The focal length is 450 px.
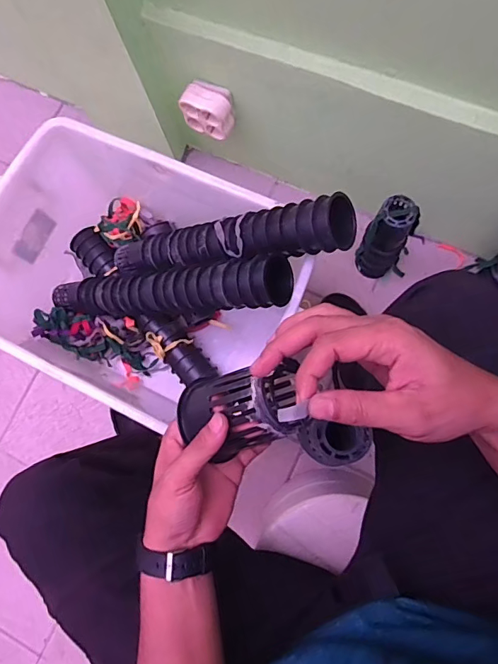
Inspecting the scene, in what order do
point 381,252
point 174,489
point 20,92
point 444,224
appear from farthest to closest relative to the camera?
point 20,92 → point 444,224 → point 381,252 → point 174,489

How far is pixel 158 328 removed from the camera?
90.1 cm

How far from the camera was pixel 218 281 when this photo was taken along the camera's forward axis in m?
0.668

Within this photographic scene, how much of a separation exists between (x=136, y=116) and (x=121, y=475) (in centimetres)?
75.4

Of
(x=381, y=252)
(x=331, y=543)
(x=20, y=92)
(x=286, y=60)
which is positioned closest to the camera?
(x=331, y=543)

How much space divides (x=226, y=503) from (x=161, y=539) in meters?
0.061

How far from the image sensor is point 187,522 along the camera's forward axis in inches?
13.74

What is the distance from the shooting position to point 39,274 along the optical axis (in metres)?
0.900

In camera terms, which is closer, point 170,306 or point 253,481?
point 170,306

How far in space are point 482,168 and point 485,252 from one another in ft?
0.592

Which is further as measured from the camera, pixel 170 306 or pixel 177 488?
pixel 170 306

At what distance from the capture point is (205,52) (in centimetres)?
79.0

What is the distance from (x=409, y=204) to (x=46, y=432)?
0.855 meters

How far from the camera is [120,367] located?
3.132 ft

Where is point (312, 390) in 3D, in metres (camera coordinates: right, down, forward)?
(0.040, 0.037, 0.284)

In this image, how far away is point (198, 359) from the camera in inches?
35.27

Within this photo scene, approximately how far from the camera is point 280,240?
0.638 m

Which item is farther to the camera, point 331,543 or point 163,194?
point 163,194

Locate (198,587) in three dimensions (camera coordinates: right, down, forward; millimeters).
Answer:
(-41, 209, 367)

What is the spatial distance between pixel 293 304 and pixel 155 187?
393 mm

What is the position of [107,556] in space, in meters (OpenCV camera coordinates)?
(-0.139, 0.221, 0.442)

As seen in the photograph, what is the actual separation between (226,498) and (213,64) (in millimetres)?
764

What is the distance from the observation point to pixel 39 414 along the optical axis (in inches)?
38.38
